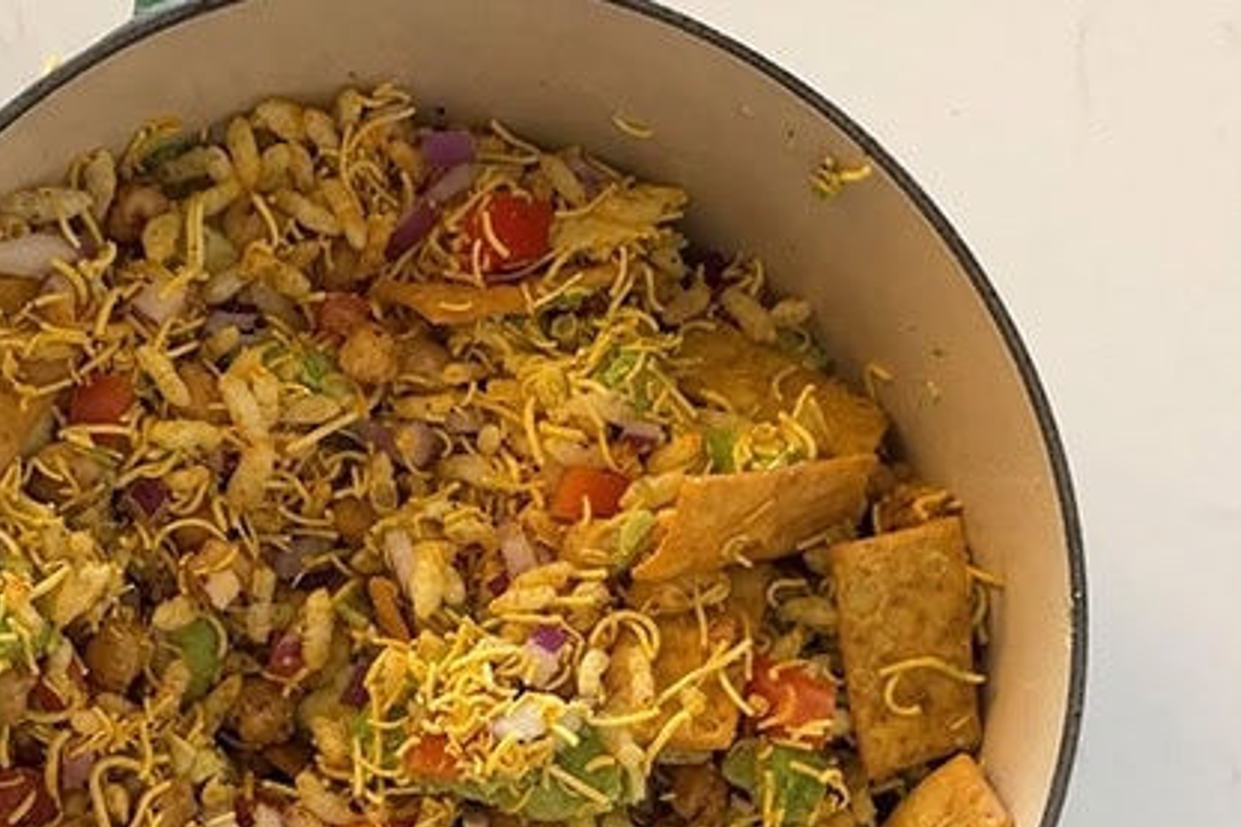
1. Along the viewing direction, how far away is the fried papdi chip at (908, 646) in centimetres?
I'd say 77.8 centimetres.
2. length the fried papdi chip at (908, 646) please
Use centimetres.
Around 5.0 centimetres, longest side.
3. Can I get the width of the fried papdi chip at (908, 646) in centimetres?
My estimate is 2.8 centimetres.
